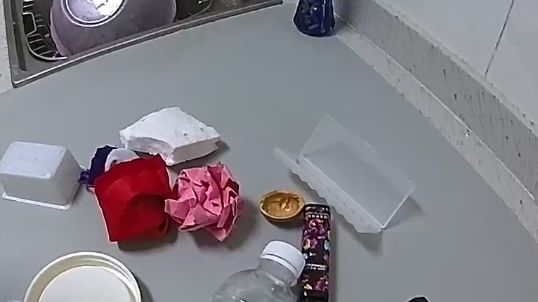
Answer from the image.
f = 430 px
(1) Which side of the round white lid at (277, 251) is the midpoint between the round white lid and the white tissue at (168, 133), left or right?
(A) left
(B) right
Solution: (A)
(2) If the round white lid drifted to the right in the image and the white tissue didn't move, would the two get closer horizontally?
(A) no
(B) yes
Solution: (A)
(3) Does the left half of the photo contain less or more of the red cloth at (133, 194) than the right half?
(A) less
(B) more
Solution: (B)
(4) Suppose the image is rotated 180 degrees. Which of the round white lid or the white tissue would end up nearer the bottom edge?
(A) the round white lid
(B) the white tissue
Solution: (B)
